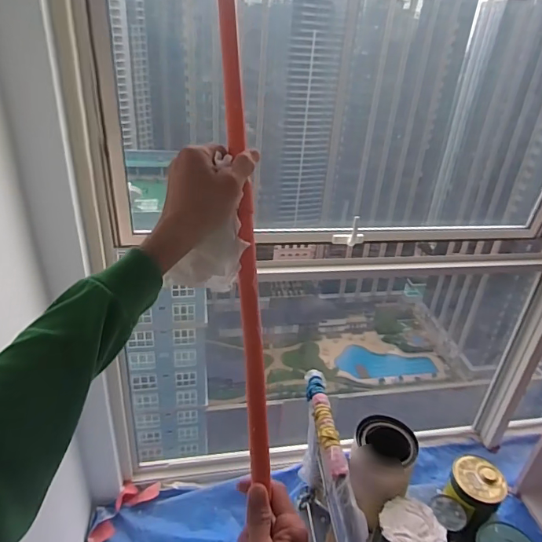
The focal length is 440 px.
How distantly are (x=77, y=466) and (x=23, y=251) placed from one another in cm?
85.0

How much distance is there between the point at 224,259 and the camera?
0.452 m

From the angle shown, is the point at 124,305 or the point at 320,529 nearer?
the point at 124,305

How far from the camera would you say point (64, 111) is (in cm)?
96.4

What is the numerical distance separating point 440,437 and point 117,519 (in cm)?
148.3

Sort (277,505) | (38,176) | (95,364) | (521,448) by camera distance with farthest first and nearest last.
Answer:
(521,448), (38,176), (277,505), (95,364)

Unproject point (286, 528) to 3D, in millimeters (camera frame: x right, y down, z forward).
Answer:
(14, 242, 428)

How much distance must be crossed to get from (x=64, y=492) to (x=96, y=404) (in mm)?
325

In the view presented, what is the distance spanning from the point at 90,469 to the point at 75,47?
1.315 metres

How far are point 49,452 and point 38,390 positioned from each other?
54mm

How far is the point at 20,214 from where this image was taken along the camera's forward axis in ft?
3.246

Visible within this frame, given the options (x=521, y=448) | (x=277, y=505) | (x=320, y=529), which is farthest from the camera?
(x=521, y=448)

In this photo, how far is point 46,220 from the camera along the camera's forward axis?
1.058 metres

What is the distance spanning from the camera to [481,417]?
2.019 m

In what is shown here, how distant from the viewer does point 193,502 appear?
1736 mm

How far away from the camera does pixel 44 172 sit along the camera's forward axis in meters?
1.007

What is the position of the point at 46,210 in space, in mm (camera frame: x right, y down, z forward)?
(-536, -146, 1050)

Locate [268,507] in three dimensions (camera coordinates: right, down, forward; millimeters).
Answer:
(-3, 226, 436)

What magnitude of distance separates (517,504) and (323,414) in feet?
4.273

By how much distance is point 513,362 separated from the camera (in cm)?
181.9

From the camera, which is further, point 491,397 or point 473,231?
point 491,397

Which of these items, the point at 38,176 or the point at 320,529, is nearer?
the point at 38,176

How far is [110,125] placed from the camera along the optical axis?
1160 mm
